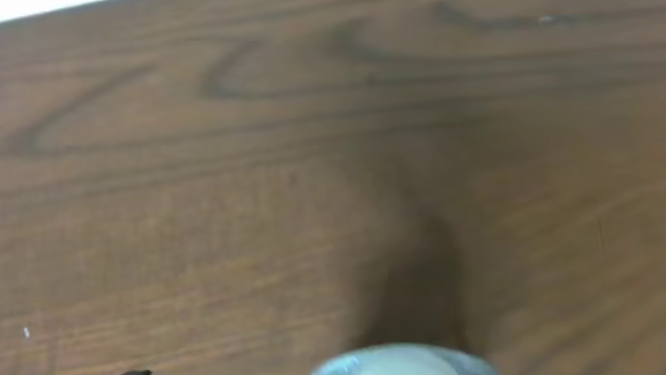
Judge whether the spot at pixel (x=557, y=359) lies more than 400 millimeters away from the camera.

No.

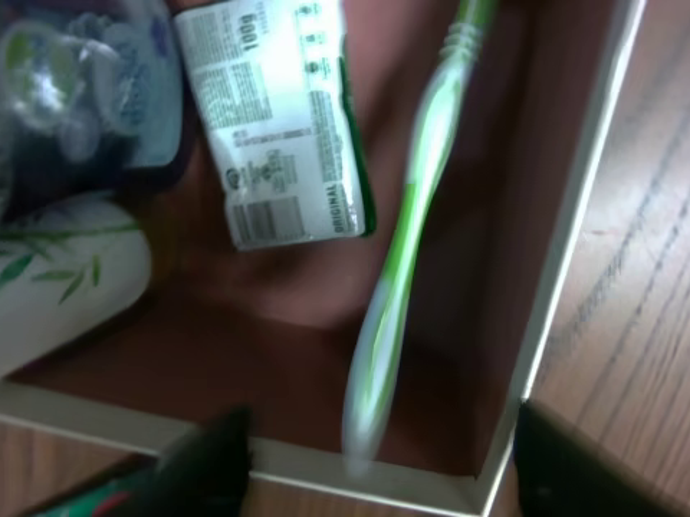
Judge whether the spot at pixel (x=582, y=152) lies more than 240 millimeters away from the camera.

No.

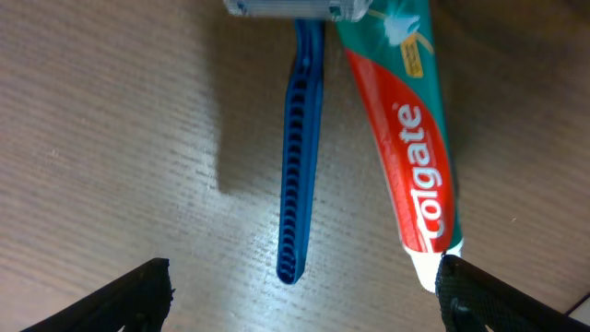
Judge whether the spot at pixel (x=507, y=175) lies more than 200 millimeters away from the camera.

No.

